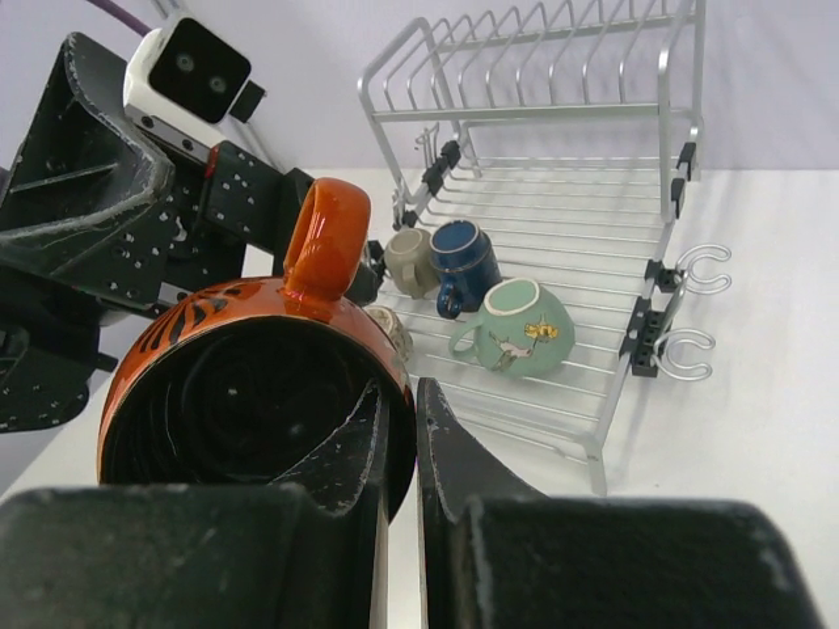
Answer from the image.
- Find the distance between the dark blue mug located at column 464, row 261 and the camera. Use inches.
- About 19 in from the camera.
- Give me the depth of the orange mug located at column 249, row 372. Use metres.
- Looks like 0.15 m.
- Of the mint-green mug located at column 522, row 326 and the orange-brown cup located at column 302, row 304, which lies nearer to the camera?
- The closer one is the orange-brown cup.
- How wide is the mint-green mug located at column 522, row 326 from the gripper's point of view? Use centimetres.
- Roughly 9 cm.
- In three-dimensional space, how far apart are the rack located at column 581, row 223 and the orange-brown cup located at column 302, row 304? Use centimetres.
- About 57 cm.
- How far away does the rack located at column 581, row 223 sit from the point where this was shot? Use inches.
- It's about 25 in away.
